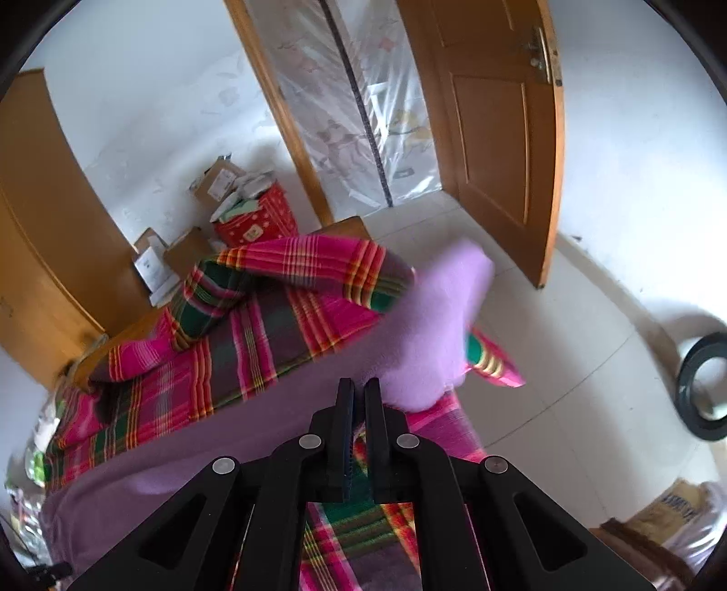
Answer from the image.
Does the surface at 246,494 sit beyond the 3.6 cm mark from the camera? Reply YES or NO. YES
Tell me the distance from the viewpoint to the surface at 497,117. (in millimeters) Approximately 773 mm
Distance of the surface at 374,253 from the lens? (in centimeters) Approximately 28.2 cm
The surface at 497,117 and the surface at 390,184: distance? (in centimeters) Approximately 91.9 cm
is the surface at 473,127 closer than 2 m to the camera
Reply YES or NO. YES
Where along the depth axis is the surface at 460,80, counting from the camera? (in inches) Approximately 33.1 in
